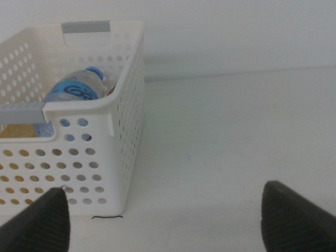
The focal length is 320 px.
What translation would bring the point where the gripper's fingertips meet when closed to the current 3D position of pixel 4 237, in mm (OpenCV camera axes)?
(-41, -1, -40)

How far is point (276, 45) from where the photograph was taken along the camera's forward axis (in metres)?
0.61

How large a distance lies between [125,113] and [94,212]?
0.361 feet

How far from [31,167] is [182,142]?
20.7 centimetres

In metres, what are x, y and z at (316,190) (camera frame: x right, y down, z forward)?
(0.158, 0.069, 0.343)

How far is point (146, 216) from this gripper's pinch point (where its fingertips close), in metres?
0.22

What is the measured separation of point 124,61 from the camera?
19.27 inches

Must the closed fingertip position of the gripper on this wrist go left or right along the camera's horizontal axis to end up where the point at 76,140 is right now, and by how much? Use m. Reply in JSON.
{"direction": "left", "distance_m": 0.077}

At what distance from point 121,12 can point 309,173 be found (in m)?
0.40

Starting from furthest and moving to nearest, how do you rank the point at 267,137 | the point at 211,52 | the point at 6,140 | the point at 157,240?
the point at 211,52 > the point at 267,137 > the point at 157,240 > the point at 6,140

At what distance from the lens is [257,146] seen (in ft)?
1.38

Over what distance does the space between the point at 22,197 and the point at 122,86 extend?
0.16 m

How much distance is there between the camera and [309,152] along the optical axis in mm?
400

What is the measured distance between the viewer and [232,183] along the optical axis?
1.184 ft

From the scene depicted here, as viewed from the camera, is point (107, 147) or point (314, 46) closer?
point (107, 147)

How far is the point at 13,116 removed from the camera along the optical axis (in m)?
0.24

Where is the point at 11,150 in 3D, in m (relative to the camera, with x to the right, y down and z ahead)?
(-0.134, 0.021, 0.269)

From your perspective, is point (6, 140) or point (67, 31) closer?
point (6, 140)

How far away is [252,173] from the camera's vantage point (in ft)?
1.22

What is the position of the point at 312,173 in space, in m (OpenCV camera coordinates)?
(0.165, 0.054, 0.368)

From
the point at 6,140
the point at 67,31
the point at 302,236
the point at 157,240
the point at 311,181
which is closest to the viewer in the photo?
the point at 302,236

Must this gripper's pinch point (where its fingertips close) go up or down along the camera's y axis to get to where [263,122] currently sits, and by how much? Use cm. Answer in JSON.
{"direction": "up", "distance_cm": 3.4}

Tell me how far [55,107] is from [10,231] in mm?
165

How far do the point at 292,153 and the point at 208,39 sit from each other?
0.955 ft

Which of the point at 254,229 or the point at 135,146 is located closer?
the point at 254,229

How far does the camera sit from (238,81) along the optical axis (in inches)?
23.50

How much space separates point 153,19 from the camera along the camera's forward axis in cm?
57.4
